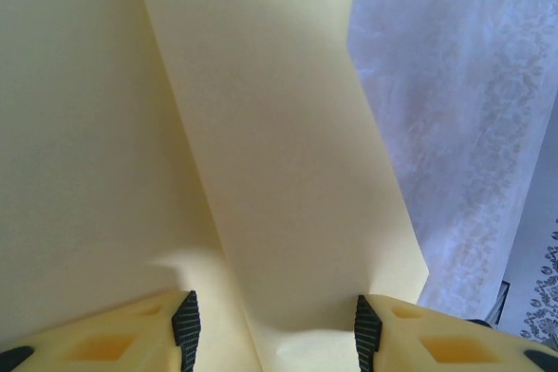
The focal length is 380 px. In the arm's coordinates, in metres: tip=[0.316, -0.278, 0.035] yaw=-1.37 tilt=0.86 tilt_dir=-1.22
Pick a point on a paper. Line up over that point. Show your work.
Paper: at (263, 135)
Going straight down, the gripper lands at: (254, 297)
Gap right in the image ≈ 0.007 m
Gap up in the image ≈ 0.043 m
Image right, in the arm's axes = (cos(yaw), sin(yaw)) = (cos(-1.37), sin(-1.37)) = (0.199, -0.980)
Image up, in the arm's axes = (-sin(yaw), cos(yaw)) = (0.980, 0.199)
Move = gap right · image right + gap up · image up = 0.007 · (0.199, -0.980) + 0.043 · (0.980, 0.199) = (0.044, 0.002) m
New position = tip + move = (0.316, -0.278) + (0.044, 0.002) = (0.360, -0.276) m
Length of the move = √(0.044² + 0.002²) = 0.044 m
Lined up before the move (within 0.02 m)? 0.044 ≥ 0.02, so no
